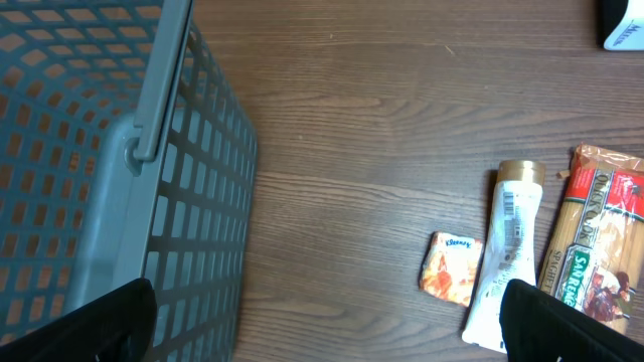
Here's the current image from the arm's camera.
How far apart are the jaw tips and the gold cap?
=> 34.9 cm.
